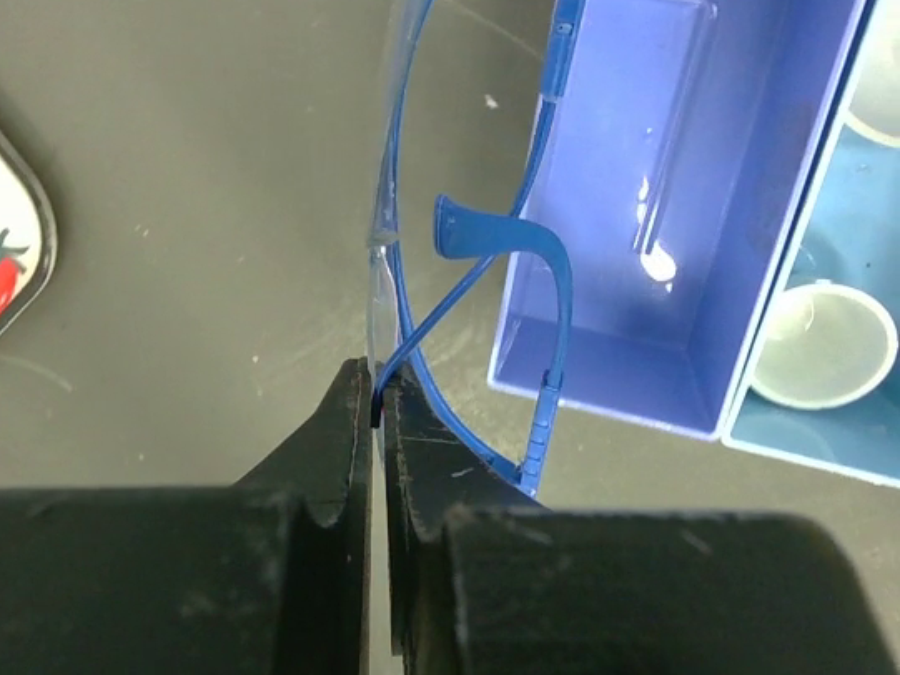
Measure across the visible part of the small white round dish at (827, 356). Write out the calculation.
Actual size: about 4.3 cm
Edges: (814, 409), (843, 285)
Apparent size = sqrt((843 - 814)^2 + (409 - 285)^2) = 127 px
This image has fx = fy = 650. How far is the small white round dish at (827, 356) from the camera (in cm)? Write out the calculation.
Distance = focal length * actual size / apparent size = 650 * 4.3 / 127 = 22.0 cm
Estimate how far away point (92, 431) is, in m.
0.38
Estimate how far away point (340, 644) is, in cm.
6.4
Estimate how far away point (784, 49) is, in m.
0.21
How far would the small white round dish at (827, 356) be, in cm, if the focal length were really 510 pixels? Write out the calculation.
Distance = focal length * actual size / apparent size = 510 * 4.3 / 127 = 17.3 cm
